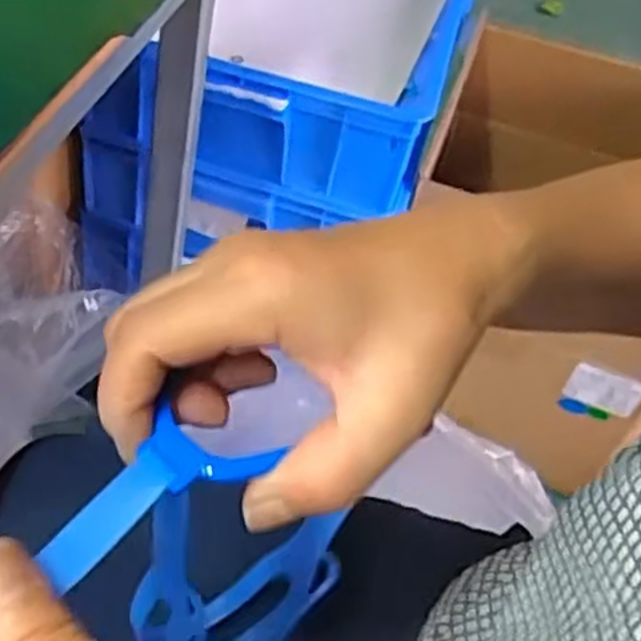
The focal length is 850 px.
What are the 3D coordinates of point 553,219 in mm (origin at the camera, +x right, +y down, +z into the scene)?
(74, -34, 283)

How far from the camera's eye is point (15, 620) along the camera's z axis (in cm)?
19.8

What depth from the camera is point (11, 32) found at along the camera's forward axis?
0.571m

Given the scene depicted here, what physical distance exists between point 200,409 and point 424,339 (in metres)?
0.070

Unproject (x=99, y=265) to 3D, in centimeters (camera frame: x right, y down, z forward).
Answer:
(-29.1, -7.2, 108.4)

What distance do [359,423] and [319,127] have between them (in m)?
0.688

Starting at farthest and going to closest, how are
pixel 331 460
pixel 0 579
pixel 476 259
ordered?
pixel 476 259, pixel 331 460, pixel 0 579

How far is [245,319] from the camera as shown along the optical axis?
23.0 cm

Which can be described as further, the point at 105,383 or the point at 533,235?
the point at 533,235

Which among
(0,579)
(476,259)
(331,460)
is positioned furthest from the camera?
(476,259)

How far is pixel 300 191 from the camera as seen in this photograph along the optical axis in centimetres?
95.0

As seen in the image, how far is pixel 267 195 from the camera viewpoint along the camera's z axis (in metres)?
0.960

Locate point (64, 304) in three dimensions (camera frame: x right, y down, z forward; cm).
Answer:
(-28.3, -1.8, 91.1)

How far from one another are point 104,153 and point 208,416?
0.790 m

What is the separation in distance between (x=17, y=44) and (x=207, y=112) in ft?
1.095

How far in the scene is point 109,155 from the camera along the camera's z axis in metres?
0.985

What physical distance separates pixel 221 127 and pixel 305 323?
2.345 ft

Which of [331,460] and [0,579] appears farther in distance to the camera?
[331,460]

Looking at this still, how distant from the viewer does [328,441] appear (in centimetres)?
23.6

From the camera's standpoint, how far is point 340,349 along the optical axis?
0.236 metres

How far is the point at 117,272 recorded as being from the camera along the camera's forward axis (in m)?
1.095

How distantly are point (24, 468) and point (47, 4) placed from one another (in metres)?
0.324
